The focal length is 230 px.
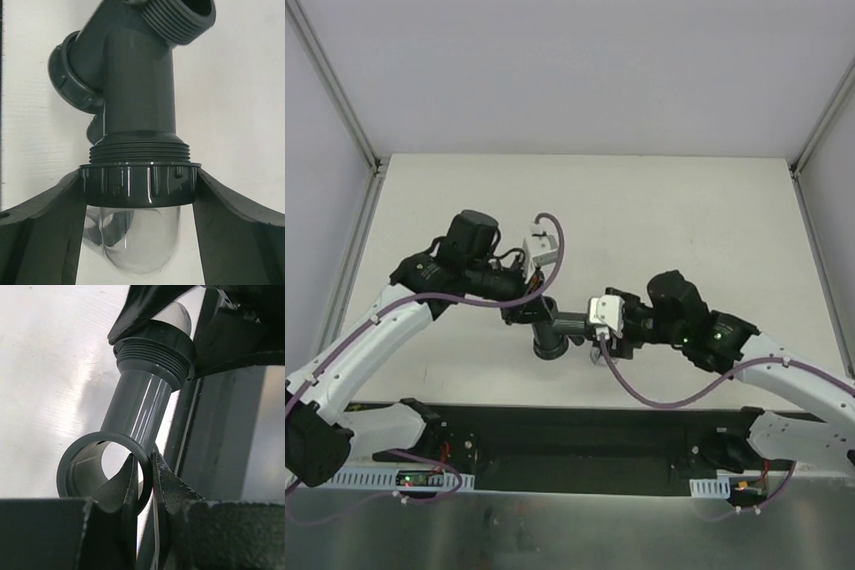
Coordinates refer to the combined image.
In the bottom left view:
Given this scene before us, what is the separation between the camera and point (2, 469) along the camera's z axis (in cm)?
30.0

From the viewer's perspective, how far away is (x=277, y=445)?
0.45 metres

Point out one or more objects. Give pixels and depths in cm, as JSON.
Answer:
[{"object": "grey fitting", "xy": [139, 401], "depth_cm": 15.9}]

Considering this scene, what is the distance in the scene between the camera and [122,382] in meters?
0.17

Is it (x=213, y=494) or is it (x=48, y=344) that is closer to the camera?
(x=48, y=344)

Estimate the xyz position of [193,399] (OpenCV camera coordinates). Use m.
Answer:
(0.089, -0.048, 0.403)

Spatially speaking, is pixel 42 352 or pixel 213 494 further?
pixel 213 494

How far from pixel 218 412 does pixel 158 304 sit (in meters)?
0.29

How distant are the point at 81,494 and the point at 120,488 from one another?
3.04 inches

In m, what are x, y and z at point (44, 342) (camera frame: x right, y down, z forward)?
(-0.137, -0.118, 0.330)

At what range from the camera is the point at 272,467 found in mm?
440

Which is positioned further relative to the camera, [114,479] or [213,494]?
[213,494]

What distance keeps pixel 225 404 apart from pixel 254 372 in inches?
3.78

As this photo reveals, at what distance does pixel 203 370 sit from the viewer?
0.20 metres

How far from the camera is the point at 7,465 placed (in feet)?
0.99

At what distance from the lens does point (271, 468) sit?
1.440ft

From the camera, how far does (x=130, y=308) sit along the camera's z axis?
0.17 meters

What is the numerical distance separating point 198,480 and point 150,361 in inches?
10.67
